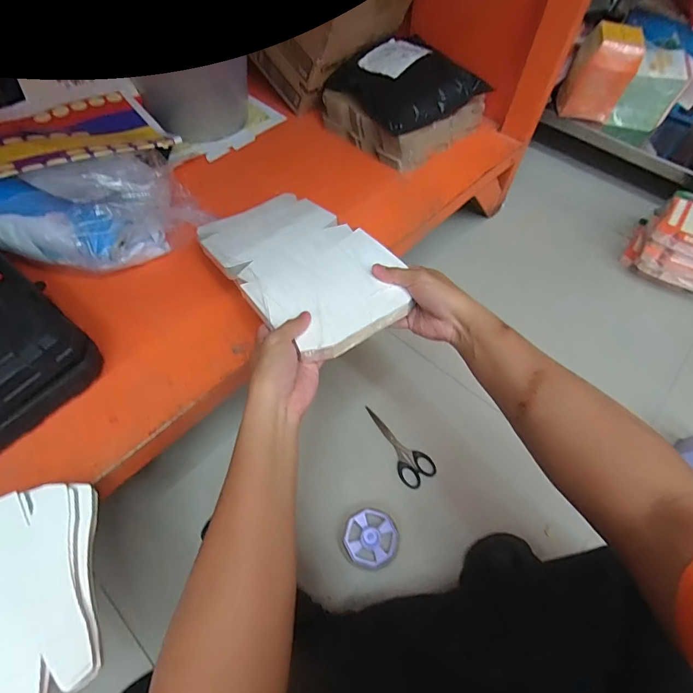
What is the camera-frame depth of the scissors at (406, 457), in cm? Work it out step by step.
Edge pixels: (365, 406), (434, 476)
Actual size parallel to the image plane: about 16.1 cm
Apparent size = sqrt((434 - 365)^2 + (476 - 406)^2) = 98 px
Focal length: about 410 px
Distance from the camera = focal length * actual size / apparent size = 410 * 16.1 / 98 = 67.4 cm
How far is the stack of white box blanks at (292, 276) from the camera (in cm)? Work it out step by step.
Edge pixels: (258, 204), (369, 337)
Actual size parallel to the image plane: about 22.9 cm
Apparent size = sqrt((369 - 258)^2 + (337 - 204)^2) = 173 px
Distance from the camera = focal length * actual size / apparent size = 410 * 22.9 / 173 = 54.3 cm
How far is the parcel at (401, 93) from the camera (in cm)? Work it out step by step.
Edge pixels: (323, 91), (491, 88)
Actual size parallel to the image plane: about 31.8 cm
Apparent size = sqrt((491 - 323)^2 + (91 - 88)^2) = 168 px
Distance from the camera = focal length * actual size / apparent size = 410 * 31.8 / 168 = 77.6 cm
